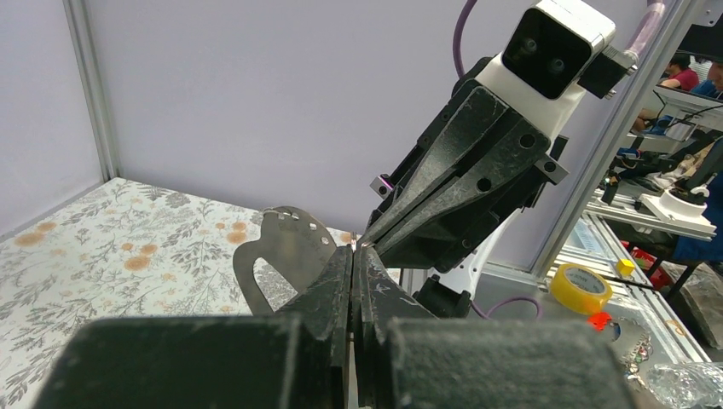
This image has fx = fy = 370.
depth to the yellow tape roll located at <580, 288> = 73 centimeters
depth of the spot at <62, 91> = 71 centimeters
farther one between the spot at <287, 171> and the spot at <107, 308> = the spot at <287, 171>
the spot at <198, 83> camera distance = 74 centimeters
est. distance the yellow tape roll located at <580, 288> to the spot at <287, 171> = 65 centimeters
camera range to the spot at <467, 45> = 62 centimeters
